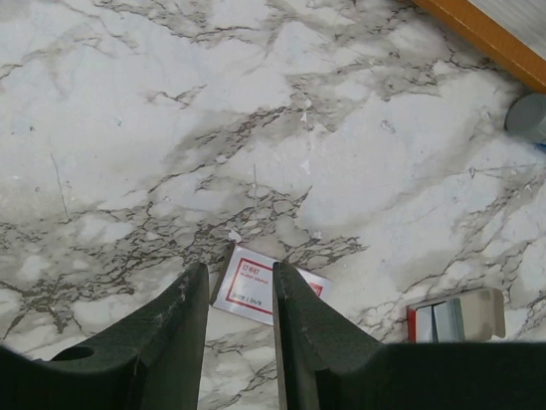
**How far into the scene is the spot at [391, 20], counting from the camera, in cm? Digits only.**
29.2

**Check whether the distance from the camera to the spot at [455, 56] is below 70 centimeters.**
yep

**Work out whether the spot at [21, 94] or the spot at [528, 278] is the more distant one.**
spot at [528, 278]

